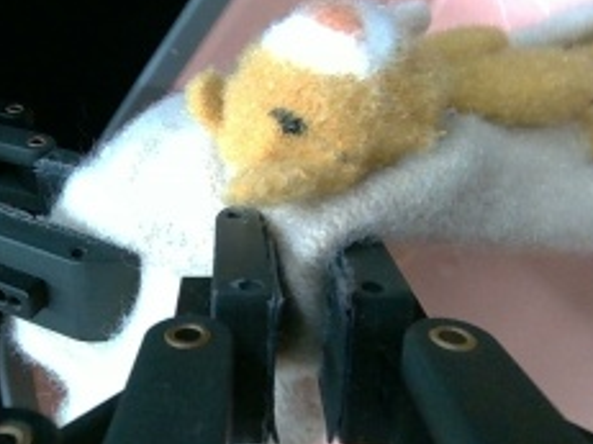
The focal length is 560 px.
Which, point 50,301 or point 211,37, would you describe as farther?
point 211,37

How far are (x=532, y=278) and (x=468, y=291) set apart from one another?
20mm

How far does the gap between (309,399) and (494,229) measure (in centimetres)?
4.9

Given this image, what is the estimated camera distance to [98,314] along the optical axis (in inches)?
4.84

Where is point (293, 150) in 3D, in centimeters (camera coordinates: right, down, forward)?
(-0.1, -1.3, 9.9)

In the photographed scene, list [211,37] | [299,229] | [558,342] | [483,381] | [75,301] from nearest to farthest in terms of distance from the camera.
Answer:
[483,381]
[299,229]
[75,301]
[558,342]
[211,37]

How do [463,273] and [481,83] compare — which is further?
[463,273]

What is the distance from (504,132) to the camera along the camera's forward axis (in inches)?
4.58

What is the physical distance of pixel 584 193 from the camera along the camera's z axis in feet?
0.389

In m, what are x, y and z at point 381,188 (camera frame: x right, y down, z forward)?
(0.014, -0.006, 0.099)

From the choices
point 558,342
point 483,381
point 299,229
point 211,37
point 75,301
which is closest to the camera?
point 483,381

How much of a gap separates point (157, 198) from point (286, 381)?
0.054m

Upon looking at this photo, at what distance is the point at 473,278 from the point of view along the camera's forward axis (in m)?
0.196

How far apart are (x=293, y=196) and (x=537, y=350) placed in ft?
0.379

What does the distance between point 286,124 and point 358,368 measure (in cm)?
4.4

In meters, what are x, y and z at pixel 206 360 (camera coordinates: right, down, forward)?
(-0.010, 0.016, 0.064)

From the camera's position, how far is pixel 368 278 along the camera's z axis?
0.083m

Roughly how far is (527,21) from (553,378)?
0.400 ft

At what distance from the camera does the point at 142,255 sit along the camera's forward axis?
128mm

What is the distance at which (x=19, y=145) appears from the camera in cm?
14.6

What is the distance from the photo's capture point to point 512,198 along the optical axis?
11.2 cm

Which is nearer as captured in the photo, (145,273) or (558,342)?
(145,273)

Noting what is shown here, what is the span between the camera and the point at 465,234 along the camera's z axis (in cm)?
11.3
